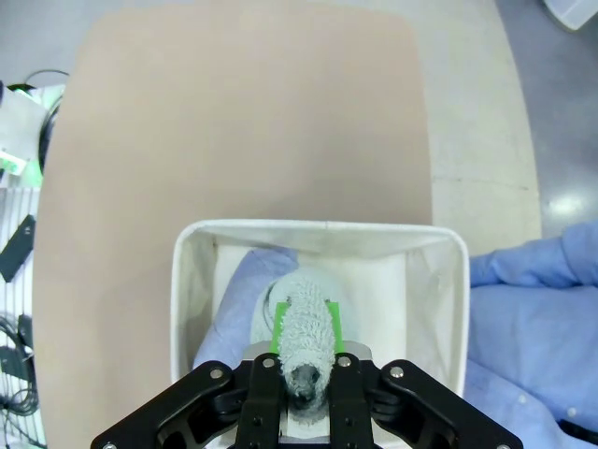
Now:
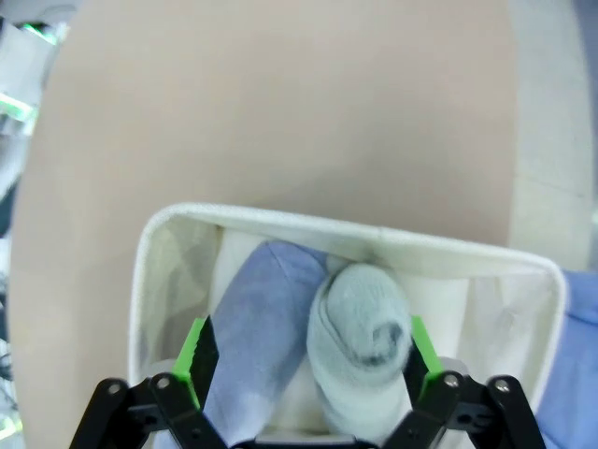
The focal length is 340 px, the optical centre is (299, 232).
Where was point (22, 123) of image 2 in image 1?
[18, 177]
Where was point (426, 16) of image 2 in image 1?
[353, 65]
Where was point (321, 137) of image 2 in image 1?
[282, 170]
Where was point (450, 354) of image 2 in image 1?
[402, 319]
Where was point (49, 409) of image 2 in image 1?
[77, 423]
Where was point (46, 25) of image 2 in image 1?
[32, 88]
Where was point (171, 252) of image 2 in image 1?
[191, 258]
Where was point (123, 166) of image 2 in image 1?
[131, 206]
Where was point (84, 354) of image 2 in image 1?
[109, 365]
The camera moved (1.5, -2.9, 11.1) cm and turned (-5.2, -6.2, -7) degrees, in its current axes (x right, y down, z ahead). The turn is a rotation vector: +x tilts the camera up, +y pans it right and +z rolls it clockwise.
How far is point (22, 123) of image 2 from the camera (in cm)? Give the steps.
Same point in image 1: (18, 177)
Lens distortion: too large to triangulate
Depth by eye ≈ 47.7 cm
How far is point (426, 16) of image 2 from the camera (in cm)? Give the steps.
Same point in image 1: (353, 65)
Lens distortion: too large to triangulate
Depth by eye ≈ 31.9 cm
